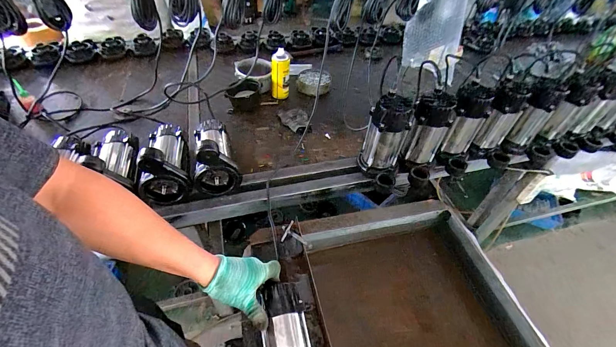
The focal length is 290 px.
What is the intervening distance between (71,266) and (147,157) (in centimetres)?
40.5

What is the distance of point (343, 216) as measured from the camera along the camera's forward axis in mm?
765

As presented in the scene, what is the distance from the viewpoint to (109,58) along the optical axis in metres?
1.177

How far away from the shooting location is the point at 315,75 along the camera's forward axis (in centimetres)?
117.6

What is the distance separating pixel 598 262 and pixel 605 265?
33 mm

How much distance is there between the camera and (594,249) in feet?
5.244

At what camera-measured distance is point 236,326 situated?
1245 mm

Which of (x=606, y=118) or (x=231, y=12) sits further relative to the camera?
(x=606, y=118)

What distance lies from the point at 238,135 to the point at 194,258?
23.21 inches

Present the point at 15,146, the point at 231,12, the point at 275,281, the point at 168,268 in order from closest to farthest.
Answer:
the point at 15,146, the point at 168,268, the point at 275,281, the point at 231,12

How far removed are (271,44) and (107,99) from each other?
28.70 inches

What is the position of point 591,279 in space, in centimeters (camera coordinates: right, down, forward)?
(150.5, 56.1, 151.4)

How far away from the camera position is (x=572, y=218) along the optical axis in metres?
1.778

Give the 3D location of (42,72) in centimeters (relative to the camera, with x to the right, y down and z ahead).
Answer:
(-98.8, -37.4, 106.0)

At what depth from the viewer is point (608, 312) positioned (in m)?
1.409

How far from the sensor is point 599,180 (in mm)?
1513

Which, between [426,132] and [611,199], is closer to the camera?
[426,132]

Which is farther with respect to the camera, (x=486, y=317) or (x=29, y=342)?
(x=486, y=317)

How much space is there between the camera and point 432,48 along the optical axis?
1.111 m

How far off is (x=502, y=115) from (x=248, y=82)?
834mm

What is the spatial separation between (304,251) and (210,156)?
31.5 cm

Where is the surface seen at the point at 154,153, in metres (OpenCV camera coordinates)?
(-0.347, -0.044, 0.643)

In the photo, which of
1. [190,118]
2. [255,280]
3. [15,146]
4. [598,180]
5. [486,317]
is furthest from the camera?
[598,180]
